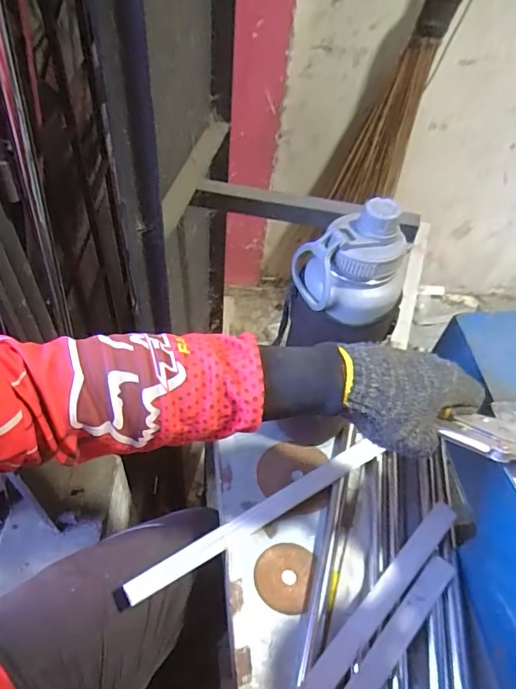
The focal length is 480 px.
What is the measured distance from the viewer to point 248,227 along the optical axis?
141.0 centimetres

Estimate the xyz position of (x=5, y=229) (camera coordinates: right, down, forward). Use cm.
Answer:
(-24.4, -10.8, 46.3)

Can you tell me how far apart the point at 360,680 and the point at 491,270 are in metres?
1.366

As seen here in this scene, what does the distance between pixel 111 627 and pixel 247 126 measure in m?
1.064

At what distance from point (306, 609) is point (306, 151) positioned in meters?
1.111

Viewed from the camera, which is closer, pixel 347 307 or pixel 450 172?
pixel 347 307

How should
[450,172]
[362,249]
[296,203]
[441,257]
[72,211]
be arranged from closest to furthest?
[362,249]
[296,203]
[72,211]
[450,172]
[441,257]

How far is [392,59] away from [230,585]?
1.127 m

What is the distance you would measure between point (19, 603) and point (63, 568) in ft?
0.188

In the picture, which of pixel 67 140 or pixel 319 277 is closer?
pixel 319 277

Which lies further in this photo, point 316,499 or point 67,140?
point 67,140

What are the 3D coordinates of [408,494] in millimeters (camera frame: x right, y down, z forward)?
(167, 171, 536)

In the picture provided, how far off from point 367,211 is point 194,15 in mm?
330

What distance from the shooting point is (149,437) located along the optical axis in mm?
348

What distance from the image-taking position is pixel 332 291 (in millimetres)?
439

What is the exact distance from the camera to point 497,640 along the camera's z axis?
444 millimetres

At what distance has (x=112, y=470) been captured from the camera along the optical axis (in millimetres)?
726

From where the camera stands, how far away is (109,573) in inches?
20.29

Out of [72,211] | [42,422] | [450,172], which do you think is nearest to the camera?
[42,422]

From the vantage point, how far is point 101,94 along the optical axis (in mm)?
768

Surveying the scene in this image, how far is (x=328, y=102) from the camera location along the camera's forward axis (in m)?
1.207

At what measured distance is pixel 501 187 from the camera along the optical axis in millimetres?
1356

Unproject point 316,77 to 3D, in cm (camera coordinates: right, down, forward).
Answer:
(12.0, -56.9, 115.3)
